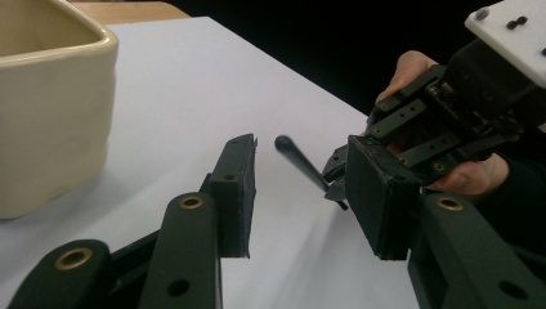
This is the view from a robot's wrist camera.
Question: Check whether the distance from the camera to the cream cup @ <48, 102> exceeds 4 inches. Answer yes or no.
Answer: Yes

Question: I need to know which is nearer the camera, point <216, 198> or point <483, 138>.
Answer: Point <216, 198>

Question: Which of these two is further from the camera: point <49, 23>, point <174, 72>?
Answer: Point <174, 72>

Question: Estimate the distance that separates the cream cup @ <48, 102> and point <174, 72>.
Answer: 9.6 inches

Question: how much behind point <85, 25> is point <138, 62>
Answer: 7.3 inches

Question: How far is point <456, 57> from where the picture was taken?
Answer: 6.6 inches

